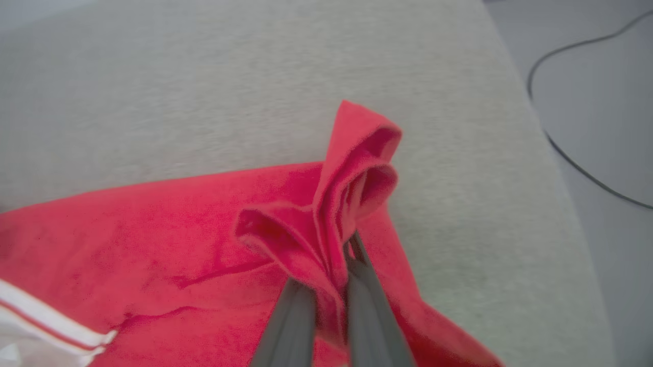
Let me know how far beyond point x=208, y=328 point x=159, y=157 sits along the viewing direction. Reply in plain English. 1.7 in.
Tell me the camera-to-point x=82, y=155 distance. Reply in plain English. Close to 8.3 in.
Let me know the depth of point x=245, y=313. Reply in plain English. 6.4 in or so.
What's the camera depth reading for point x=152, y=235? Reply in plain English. Looks like 7.0 in.
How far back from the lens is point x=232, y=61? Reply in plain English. Close to 9.2 in.
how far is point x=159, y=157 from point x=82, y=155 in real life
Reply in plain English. About 2.9 in.
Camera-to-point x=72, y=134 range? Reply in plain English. Roughly 8.6 in.
